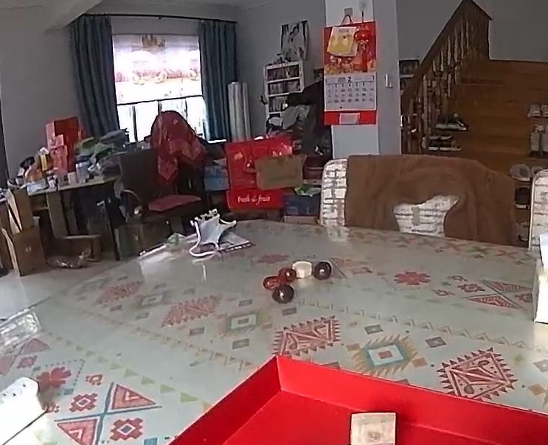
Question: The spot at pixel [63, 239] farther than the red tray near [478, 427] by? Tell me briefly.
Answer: Something like 3.7 meters.

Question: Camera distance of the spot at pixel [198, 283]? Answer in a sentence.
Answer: It's 0.7 meters away.

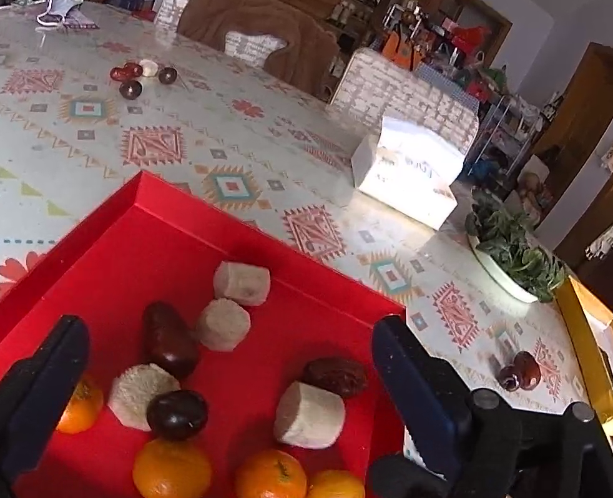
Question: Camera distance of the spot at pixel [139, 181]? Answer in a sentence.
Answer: It's 0.3 meters away.

